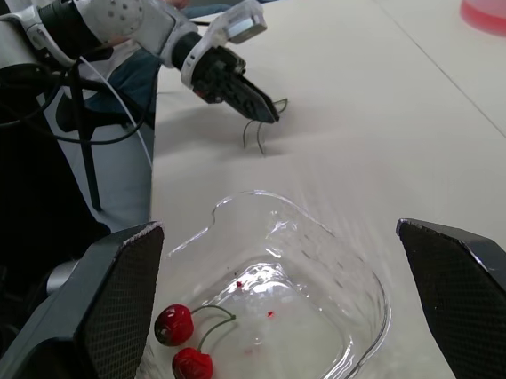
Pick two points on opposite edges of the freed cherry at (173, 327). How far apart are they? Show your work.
True size: about 3.0 cm
Opposite edges: (173, 304), (173, 345)
Apparent size = 345 - 304 = 41 px
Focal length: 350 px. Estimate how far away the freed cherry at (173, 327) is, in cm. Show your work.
Depth = focal length * true size / apparent size = 350 * 3.0 / 41 = 25.6 cm
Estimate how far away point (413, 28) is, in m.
0.536
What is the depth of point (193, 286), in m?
0.313
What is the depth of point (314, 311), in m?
0.283
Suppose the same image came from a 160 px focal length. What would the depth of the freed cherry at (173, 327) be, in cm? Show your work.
Depth = focal length * true size / apparent size = 160 * 3.0 / 41 = 11.7 cm
